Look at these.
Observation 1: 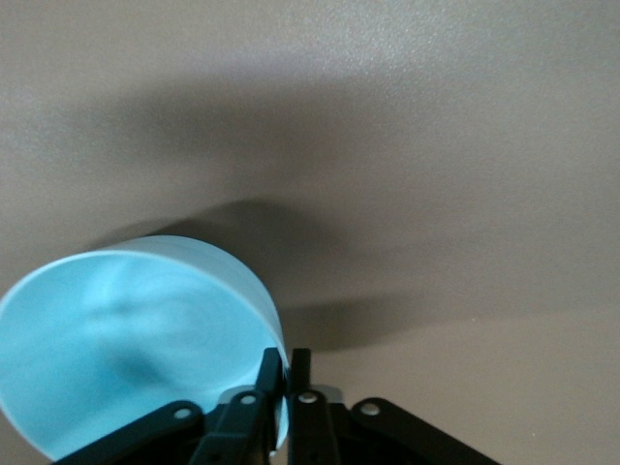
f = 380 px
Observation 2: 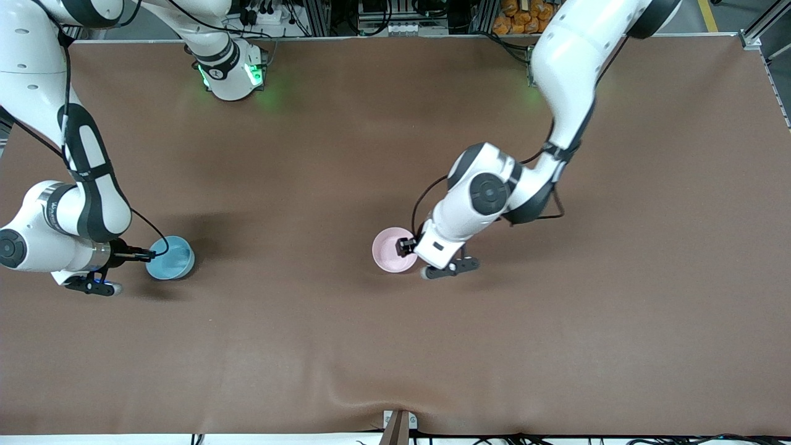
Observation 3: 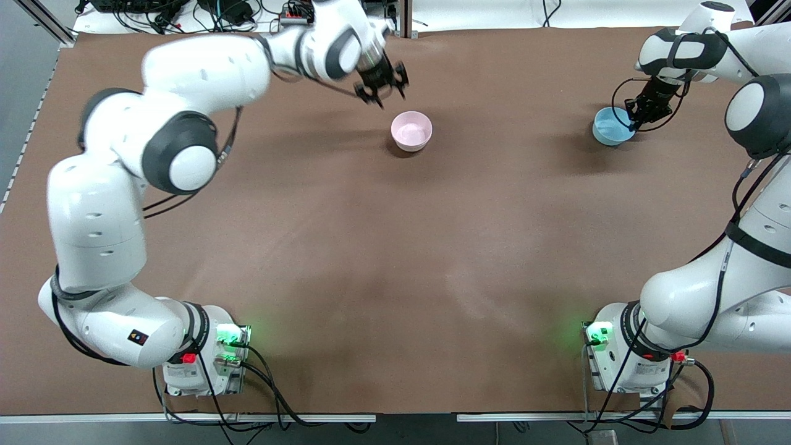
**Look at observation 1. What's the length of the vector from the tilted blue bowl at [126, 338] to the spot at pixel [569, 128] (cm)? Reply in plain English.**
Roughly 23.1 centimetres in a straight line.

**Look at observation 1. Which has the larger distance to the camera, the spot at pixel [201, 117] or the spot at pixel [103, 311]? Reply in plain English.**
It's the spot at pixel [103, 311].

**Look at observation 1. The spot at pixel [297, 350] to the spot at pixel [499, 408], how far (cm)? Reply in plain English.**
Close to 12.4 centimetres.

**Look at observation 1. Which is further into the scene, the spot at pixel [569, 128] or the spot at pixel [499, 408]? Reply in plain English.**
That's the spot at pixel [499, 408].

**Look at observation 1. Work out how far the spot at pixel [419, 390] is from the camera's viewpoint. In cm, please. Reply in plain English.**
Maybe 19.8 centimetres.

